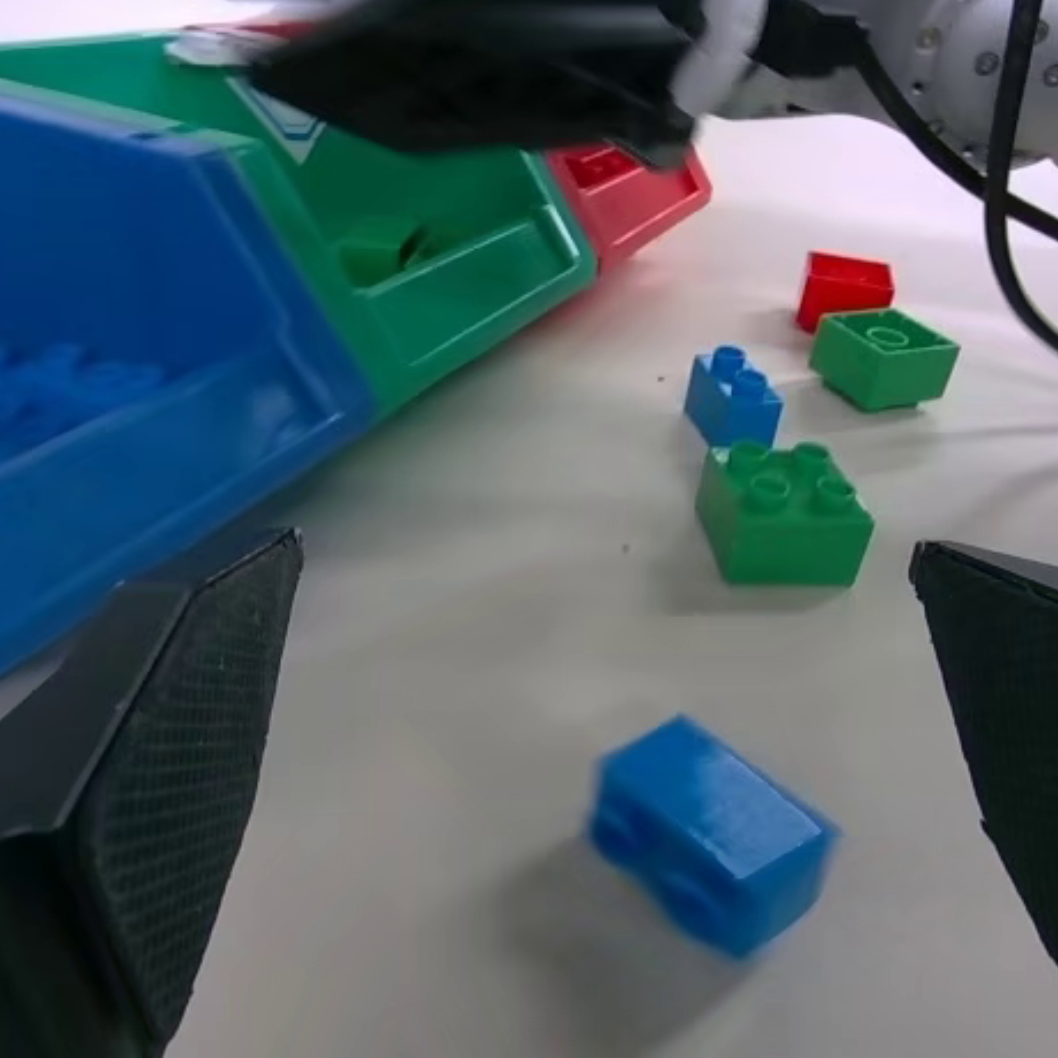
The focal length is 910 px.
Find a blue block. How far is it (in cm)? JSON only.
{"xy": [711, 833], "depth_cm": 13.7}
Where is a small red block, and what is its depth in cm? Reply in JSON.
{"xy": [847, 288], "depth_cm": 33.3}
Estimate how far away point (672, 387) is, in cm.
29.5
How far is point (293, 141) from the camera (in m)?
0.32
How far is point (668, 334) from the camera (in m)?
0.33
